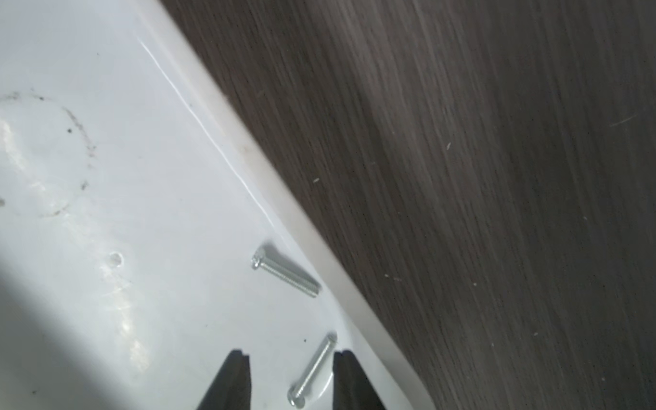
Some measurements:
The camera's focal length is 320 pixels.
* **depth to the spot at [500, 298]:** 17.5 centimeters
* **depth to the spot at [589, 204]:** 17.4 centimeters
* **depth to the spot at [310, 172]:** 14.4 centimeters
* **depth to the spot at [152, 130]:** 12.8 centimeters
